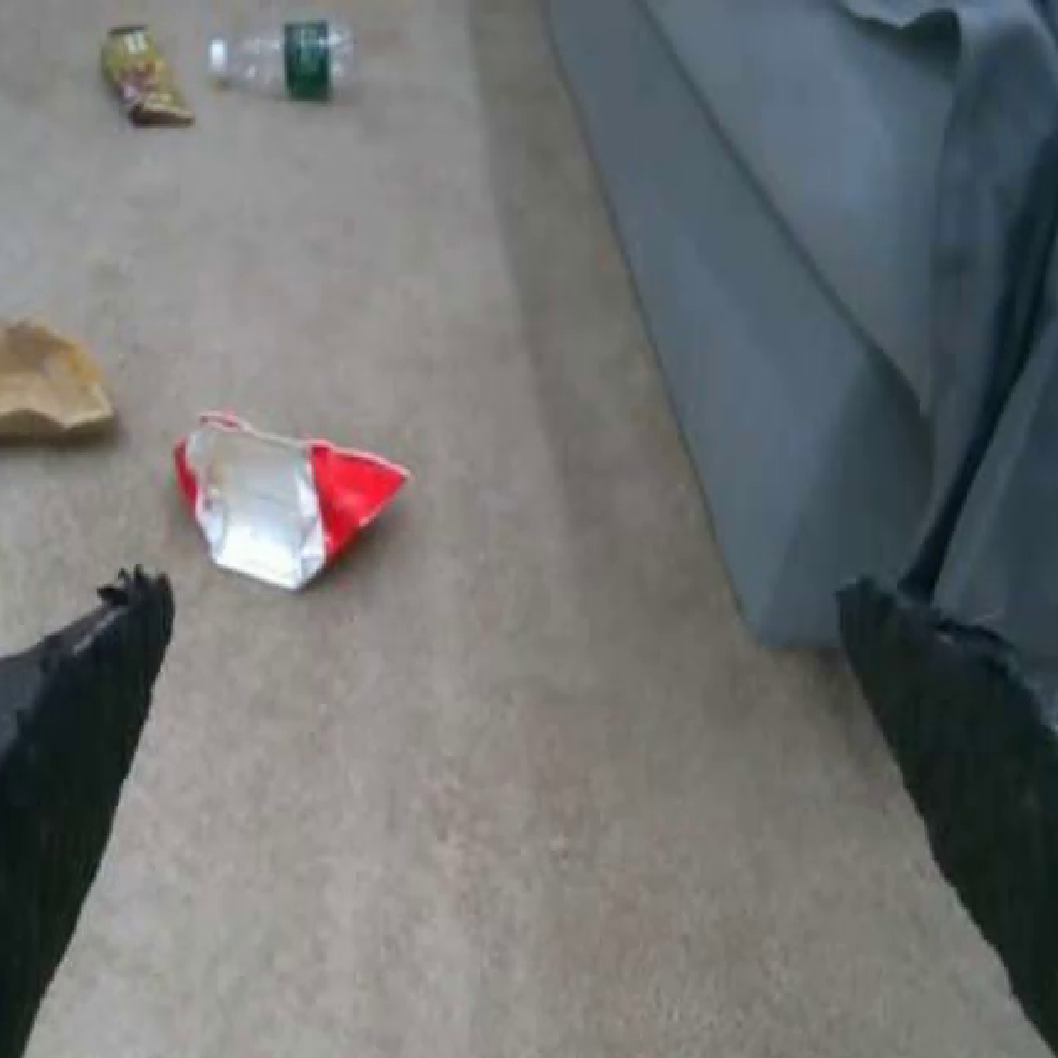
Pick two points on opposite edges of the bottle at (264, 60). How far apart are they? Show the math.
Actual size ≈ 17.3 cm
Opposite edges: (209, 60), (351, 60)
Size in the image = 351 − 209 = 142 px
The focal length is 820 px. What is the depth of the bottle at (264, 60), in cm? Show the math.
Distance = focal length × actual size ÷ size in the image = 820 × 17.3 ÷ 142 = 99.9 cm
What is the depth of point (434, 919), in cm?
41.3
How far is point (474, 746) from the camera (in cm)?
47.6
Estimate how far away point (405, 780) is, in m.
0.459
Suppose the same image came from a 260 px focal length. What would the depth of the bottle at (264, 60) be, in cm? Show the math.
Distance = focal length × actual size ÷ size in the image = 260 × 17.3 ÷ 142 = 31.7 cm
